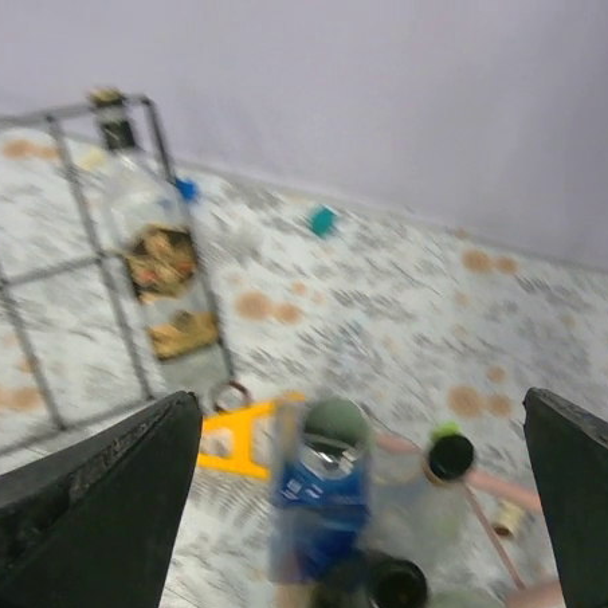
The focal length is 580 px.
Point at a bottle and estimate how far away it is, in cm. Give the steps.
Location: (142, 208)
Edge pixels: (102, 88), (190, 352)
Size in pixels = sqrt((190 - 102)**2 + (352 - 88)**2) = 278 px
Actual size ~ 24.0 cm
Depth = focal length * actual size / size in pixels = 580 * 24.0 / 278 = 50.1 cm
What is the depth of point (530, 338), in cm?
70.4
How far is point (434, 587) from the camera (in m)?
0.540
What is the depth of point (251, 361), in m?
0.635
